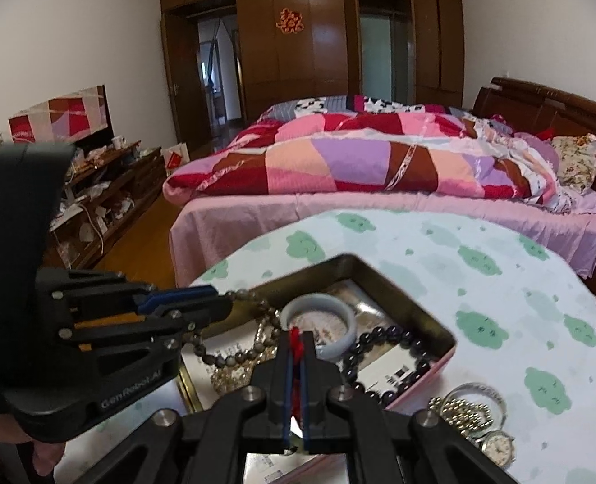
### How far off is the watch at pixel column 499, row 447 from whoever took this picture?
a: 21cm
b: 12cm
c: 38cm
b

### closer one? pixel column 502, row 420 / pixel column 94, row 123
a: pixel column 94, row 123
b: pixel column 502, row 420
b

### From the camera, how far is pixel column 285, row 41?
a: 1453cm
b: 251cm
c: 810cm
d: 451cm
b

